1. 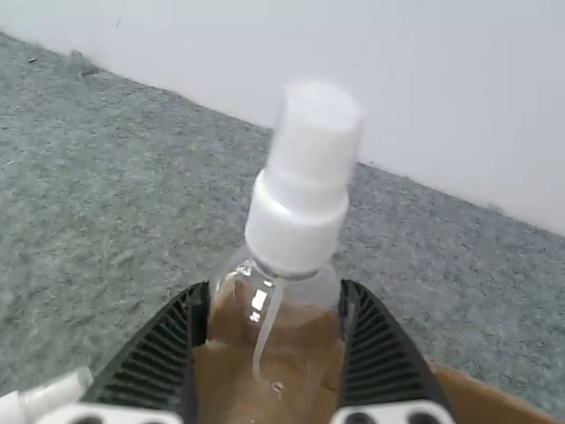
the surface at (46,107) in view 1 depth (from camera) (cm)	32.7
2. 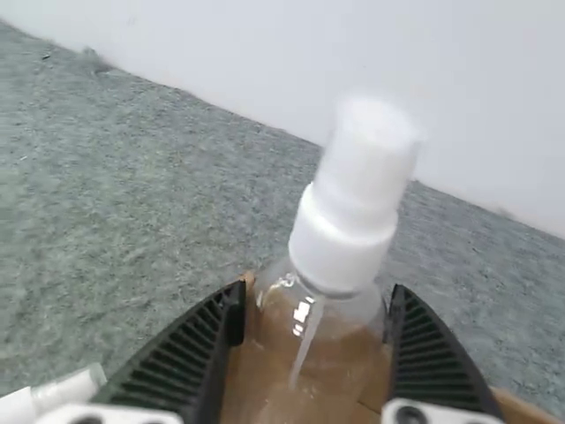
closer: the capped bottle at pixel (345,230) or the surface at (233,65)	capped bottle at pixel (345,230)
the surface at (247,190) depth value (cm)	28.1
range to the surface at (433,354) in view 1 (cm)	20.6
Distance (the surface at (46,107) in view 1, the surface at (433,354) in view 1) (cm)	33.9
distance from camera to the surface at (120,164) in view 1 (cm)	28.6
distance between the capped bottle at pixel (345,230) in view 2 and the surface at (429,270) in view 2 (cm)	16.5
